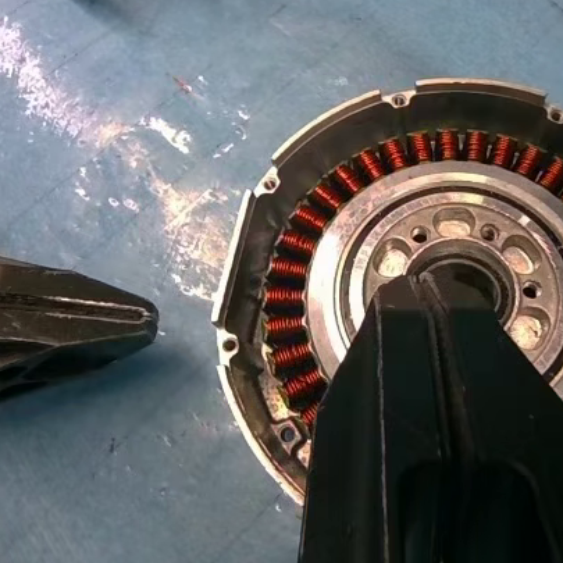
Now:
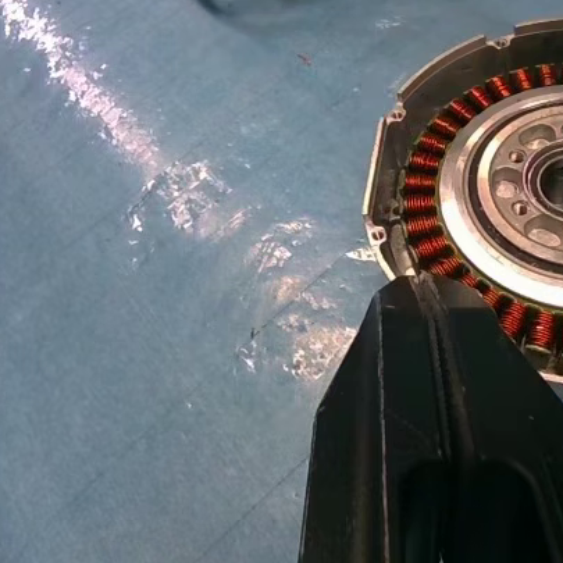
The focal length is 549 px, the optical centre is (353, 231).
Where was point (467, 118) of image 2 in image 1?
[352, 192]
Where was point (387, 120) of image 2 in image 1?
[256, 191]
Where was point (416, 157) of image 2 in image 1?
[288, 236]
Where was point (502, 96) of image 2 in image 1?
[395, 167]
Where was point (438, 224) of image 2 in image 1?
[303, 326]
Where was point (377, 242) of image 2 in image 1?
[227, 355]
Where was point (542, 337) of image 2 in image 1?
hidden
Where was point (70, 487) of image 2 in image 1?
out of view
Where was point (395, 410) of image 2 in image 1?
on the gripper
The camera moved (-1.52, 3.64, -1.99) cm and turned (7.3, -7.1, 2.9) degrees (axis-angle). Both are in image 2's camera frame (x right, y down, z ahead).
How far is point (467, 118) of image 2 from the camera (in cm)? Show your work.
In image 1: (352, 192)
Lens distortion: small
With the camera's turn undone = (352, 192) rotated by (-7.3, 7.1, -2.9) degrees = (420, 260)
Parallax in y = 260 − 118 = 142 px
Pixels from centre = 260 − 231 = 29 px
Depth = (focal length × move down − pixels from centre × move ahead) / parallax = (549 × 3.64 − 29 × (-1.99)) / 142 = (1998.36 − (-57.71)) / 142 = 2056.07 / 142 = 14.5 cm
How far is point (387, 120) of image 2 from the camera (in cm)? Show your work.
In image 1: (256, 191)
Lens distortion: small
With the camera's turn undone = (256, 191) rotated by (-7.3, 7.1, -2.9) degrees = (325, 264)
Parallax in y = 264 − 120 = 144 px
Pixels from centre = 264 − 231 = 33 px
Depth = (focal length × move down − pixels from centre × move ahead) / parallax = (549 × 3.64 − 33 × (-1.99)) / 144 = (1998.36 − (-65.67)) / 144 = 2064.03 / 144 = 14.3 cm
